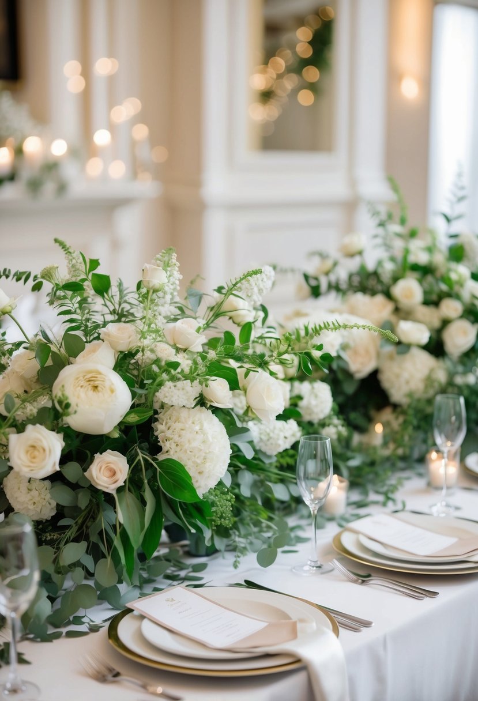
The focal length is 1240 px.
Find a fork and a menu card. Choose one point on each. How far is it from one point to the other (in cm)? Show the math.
Fork: at (115, 675), depth ~ 162.2 cm
Menu card: at (210, 620), depth ~ 170.6 cm
Difference across the image ~ 13.4 cm
Depth difference = 170.6 - 162.2 = 8.4 cm
Distance = sqrt(difference across the image**2 + depth difference**2) = sqrt(13.4**2 + 8.4**2) = 15.8 cm
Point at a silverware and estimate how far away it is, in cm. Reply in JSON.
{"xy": [332, 611], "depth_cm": 179.5}
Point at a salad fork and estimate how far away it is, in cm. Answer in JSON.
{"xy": [377, 581], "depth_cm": 189.6}
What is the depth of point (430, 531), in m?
2.065
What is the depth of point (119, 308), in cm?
199.2
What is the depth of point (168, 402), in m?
1.822
